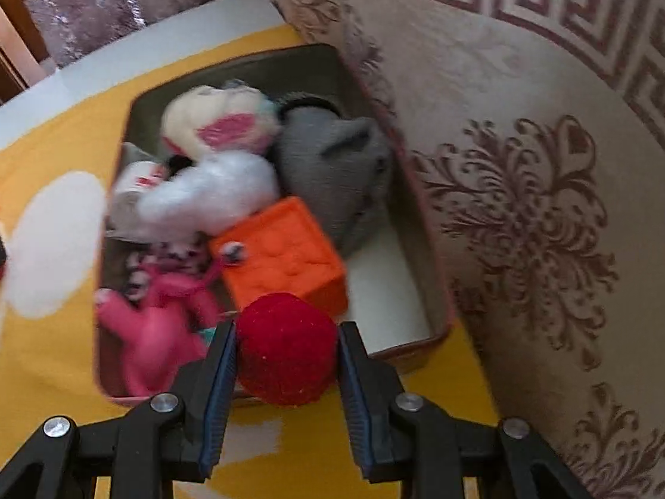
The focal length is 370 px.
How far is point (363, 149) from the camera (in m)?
0.198
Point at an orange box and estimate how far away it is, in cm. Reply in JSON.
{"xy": [290, 255], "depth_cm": 17.7}
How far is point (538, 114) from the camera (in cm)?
10.6
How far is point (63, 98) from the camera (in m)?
0.430
